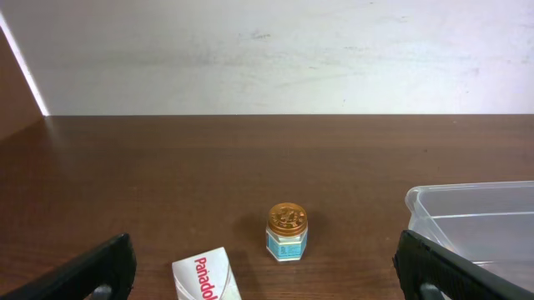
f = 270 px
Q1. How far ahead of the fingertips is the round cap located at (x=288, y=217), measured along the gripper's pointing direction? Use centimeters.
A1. 14.2cm

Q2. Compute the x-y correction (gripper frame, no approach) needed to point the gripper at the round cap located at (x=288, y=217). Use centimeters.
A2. 2.0cm to the right, then 10.6cm down

